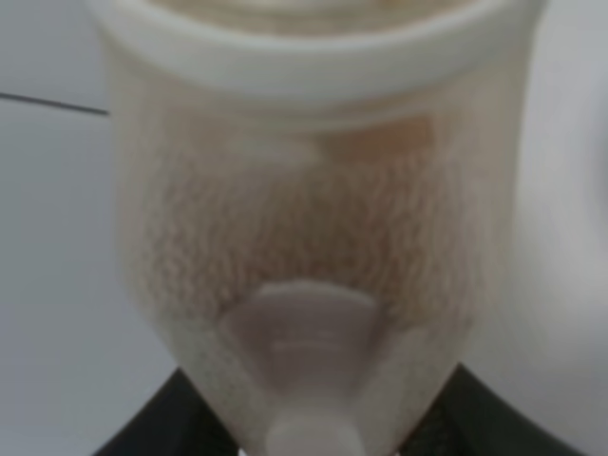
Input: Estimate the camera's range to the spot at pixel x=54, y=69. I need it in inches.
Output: Approx. 9.7 inches
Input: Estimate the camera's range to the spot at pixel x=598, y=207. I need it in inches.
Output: Approx. 7.5 inches
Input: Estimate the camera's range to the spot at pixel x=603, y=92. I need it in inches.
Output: Approx. 7.5 inches
